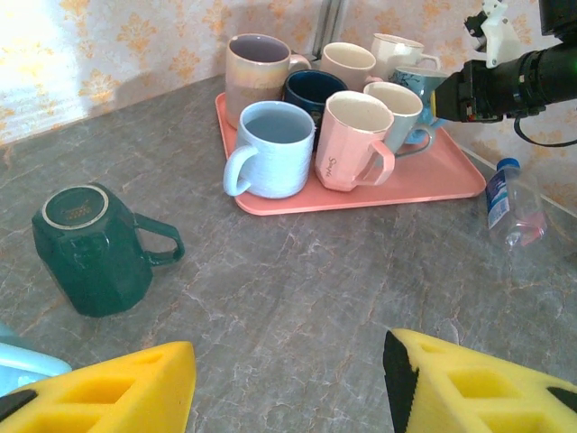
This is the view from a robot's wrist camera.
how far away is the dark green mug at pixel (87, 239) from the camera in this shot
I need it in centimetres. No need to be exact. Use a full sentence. The depth of the dark green mug at pixel (87, 239) is 26 centimetres.
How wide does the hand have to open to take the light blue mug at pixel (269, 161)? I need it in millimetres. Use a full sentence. A gripper closing on the light blue mug at pixel (269, 161) needs an opening of about 91 millimetres.
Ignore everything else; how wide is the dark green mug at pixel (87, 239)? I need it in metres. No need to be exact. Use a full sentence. The true width of the dark green mug at pixel (87, 239) is 0.08 metres.
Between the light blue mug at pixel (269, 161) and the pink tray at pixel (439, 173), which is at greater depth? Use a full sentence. Comparing how far the light blue mug at pixel (269, 161) and the pink tray at pixel (439, 173) are from the camera, the farther is the pink tray.
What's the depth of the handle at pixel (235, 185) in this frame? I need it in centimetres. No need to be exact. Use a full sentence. The camera is separated from the handle at pixel (235, 185) by 41 centimetres.
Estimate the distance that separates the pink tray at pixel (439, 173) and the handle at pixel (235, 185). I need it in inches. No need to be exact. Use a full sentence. The distance separating the pink tray at pixel (439, 173) and the handle at pixel (235, 185) is roughly 13 inches.
